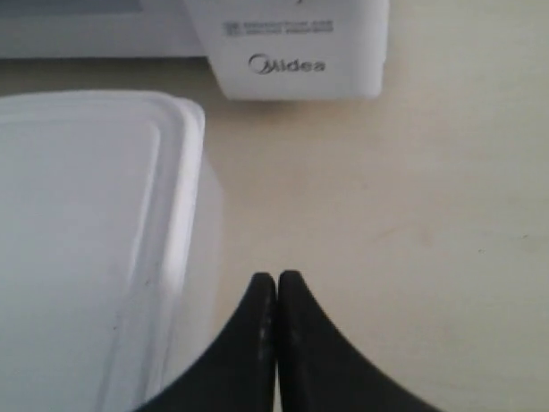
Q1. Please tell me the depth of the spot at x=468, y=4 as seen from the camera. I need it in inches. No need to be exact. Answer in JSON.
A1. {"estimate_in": 11}

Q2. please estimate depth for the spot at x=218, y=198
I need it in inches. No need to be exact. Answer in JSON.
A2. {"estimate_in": 9}

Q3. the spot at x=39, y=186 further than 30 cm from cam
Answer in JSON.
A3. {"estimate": false}

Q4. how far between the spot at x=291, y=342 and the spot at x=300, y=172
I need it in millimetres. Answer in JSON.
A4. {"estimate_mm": 154}

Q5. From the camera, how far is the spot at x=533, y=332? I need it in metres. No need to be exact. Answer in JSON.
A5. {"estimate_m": 0.18}

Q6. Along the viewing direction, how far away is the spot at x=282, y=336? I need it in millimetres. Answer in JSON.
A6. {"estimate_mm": 96}

